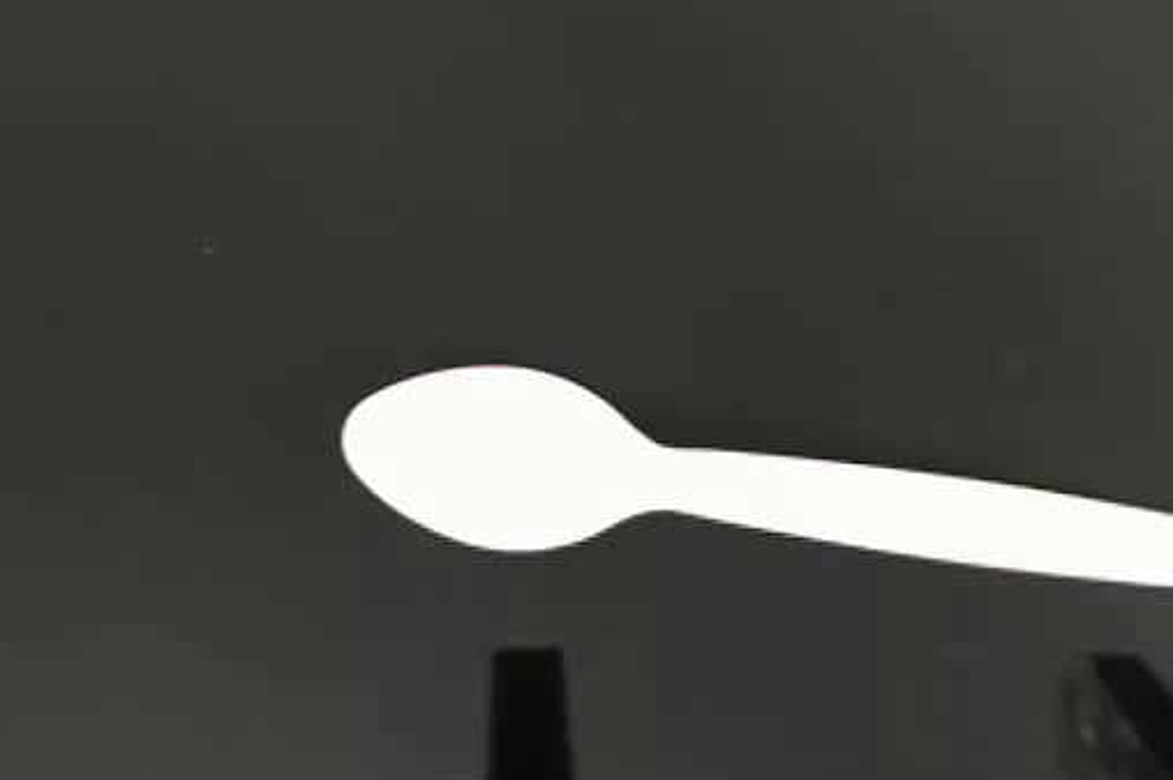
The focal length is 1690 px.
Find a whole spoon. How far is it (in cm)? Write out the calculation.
Position in the image: (945, 513)
Opposite edges: (339, 447), (1161, 510)
Size in pixels = √((1161 - 339)² + (510 - 447)²) = 824 px
Physical size ≈ 14.3 cm
Depth = focal length · physical size / size in pixels = 1690 · 14.3 / 824 = 29.3 cm
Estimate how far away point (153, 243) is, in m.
0.312
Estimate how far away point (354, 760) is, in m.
0.346
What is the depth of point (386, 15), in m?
0.278
